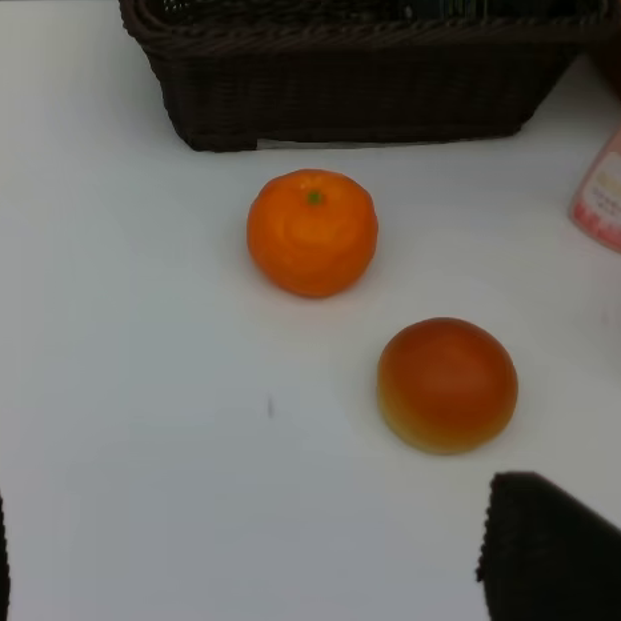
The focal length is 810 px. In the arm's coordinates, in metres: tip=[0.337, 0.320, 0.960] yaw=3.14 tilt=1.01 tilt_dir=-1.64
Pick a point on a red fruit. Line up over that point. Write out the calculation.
Red fruit: pixel (447, 385)
Going straight down, the gripper lands: below the image
Gap right in the image ≈ 0.116 m
Gap up in the image ≈ 0.126 m
Image right, in the arm's axes = (cos(yaw), sin(yaw)) = (cos(3.14), sin(3.14)) = (-1.000, 0.002)
Image up, in the arm's axes = (-sin(yaw), cos(yaw)) = (-0.002, -1.000)
Move = gap right × image right + gap up × image up = 0.116 × (-1.000, 0.002) + 0.126 × (-0.002, -1.000) = (-0.116, -0.126) m
New position = tip + move = (0.337, 0.320) + (-0.116, -0.126) = (0.221, 0.194) m
Distance to move = √((-0.116)² + (-0.126)²) = 0.171 m
Lined up to begin with (within 0.02 m)? 0.171 ≥ 0.02, so no
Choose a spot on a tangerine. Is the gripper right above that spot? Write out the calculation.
Tangerine: pixel (313, 231)
Going straight down, the gripper lands: below the image
Gap right in the image ≈ 0.066 m
Gap up in the image ≈ 0.219 m
Image right, in the arm's axes = (cos(yaw), sin(yaw)) = (cos(3.14), sin(3.14)) = (-1.000, 0.002)
Image up, in the arm's axes = (-sin(yaw), cos(yaw)) = (-0.002, -1.000)
Move = gap right × image right + gap up × image up = 0.066 × (-1.000, 0.002) + 0.219 × (-0.002, -1.000) = (-0.066, -0.219) m
New position = tip + move = (0.337, 0.320) + (-0.066, -0.219) = (0.271, 0.101) m
Distance to move = √((-0.066)² + (-0.219)²) = 0.229 m
Lined up (within 0.02 m)? 0.229 ≥ 0.02, so no
